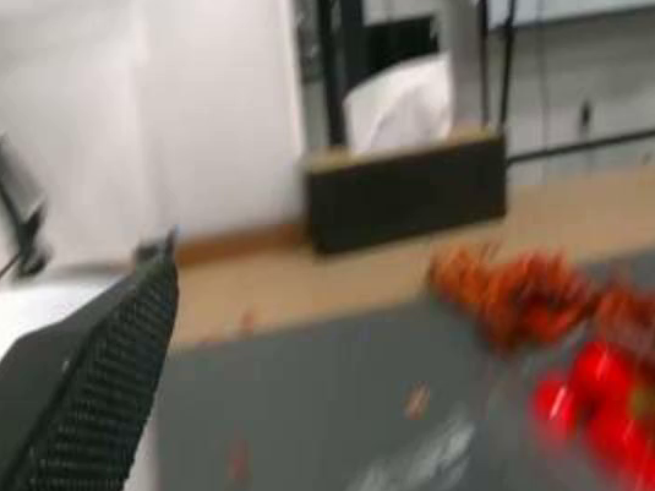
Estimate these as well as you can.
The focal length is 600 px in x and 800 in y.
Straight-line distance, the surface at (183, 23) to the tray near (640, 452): 0.539 m.
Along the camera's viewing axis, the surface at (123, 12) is 0.668 m out.
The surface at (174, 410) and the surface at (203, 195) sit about 0.283 m from each other.
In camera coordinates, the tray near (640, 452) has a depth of 0.288 m.
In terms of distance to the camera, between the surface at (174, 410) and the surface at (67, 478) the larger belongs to the surface at (174, 410).
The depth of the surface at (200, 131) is 0.674 m.
